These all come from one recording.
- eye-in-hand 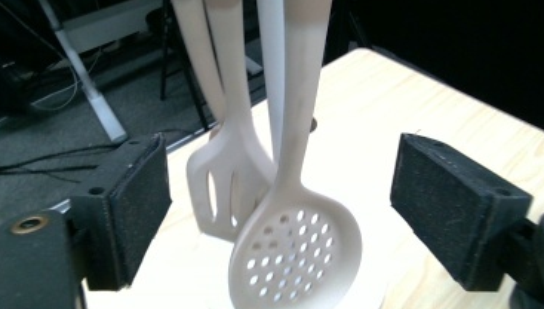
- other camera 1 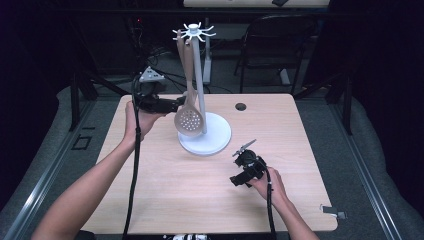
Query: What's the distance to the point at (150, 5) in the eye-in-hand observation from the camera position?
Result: Roughly 5.0 feet.
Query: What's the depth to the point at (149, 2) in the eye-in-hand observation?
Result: It's about 4.9 feet away.
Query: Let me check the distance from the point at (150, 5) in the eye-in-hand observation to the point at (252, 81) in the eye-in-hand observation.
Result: About 2.0 feet apart.
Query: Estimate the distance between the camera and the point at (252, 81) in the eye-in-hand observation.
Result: It's about 5.4 feet away.
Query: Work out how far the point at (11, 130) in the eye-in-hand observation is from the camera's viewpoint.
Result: The camera is 4.9 feet from the point at (11, 130) in the eye-in-hand observation.
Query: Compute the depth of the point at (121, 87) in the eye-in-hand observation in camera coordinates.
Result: About 5.5 feet from the camera.
